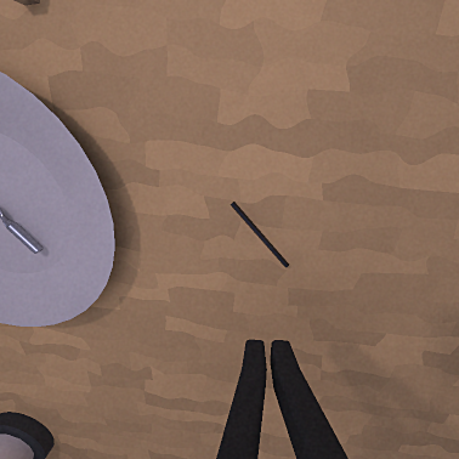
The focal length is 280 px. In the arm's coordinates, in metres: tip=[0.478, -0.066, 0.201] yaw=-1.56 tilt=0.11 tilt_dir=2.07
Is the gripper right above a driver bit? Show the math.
Driver bit: at (259, 234)
Going straight down, the gripper lands at: (268, 254)
Gap right in the image ≈ -0.009 m
Gap up in the image ≈ 0.019 m
Image right, in the arm's axes = (cos(yaw), sin(yaw)) = (cos(-1.56), sin(-1.56)) = (0.011, -1.000)
Image up, in the arm's axes = (-sin(yaw), cos(yaw)) = (1.000, 0.011)
Move = gap right · image right + gap up · image up = -0.009 · (0.011, -1.000) + 0.019 · (1.000, 0.011) = (0.019, 0.009) m
Goal = tip + move = (0.478, -0.066) + (0.019, 0.009) = (0.497, -0.057) m
Distance to move = √(0.019² + 0.009²) = 0.021 m
Lined up (within 0.02 m)? 0.021 ≥ 0.02, so no
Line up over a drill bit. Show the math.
Drill bit: at (9, 222)
Going straight down, the gripper lands at: (268, 254)
Gap right in the image ≈ -0.231 m
Gap up in the image ≈ 0.019 m
Image right, in the arm's axes = (cos(yaw), sin(yaw)) = (cos(-1.56), sin(-1.56)) = (0.011, -1.000)
Image up, in the arm's axes = (-sin(yaw), cos(yaw)) = (1.000, 0.011)
Move = gap right · image right + gap up · image up = -0.231 · (0.011, -1.000) + 0.019 · (1.000, 0.011) = (0.016, 0.231) m
Goal = tip + move = (0.478, -0.066) + (0.016, 0.231) = (0.494, 0.165) m
Distance to move = √(0.016² + 0.231²) = 0.232 m
Lined up before moving (within 0.02 m)? 0.232 ≥ 0.02, so no
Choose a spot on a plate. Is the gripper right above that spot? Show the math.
Plate: at (28, 190)
Going straight down, the gripper lands at: (268, 254)
Gap right in the image ≈ -0.208 m
Gap up in the image ≈ 0.048 m
Image right, in the arm's axes = (cos(yaw), sin(yaw)) = (cos(-1.56), sin(-1.56)) = (0.011, -1.000)
Image up, in the arm's axes = (-sin(yaw), cos(yaw)) = (1.000, 0.011)
Move = gap right · image right + gap up · image up = -0.208 · (0.011, -1.000) + 0.048 · (1.000, 0.011) = (0.046, 0.209) m
Goal = tip + move = (0.478, -0.066) + (0.046, 0.209) = (0.524, 0.143) m
Distance to move = √(0.046² + 0.209²) = 0.214 m
Lined up (within 0.02 m)? 0.214 ≥ 0.02, so no
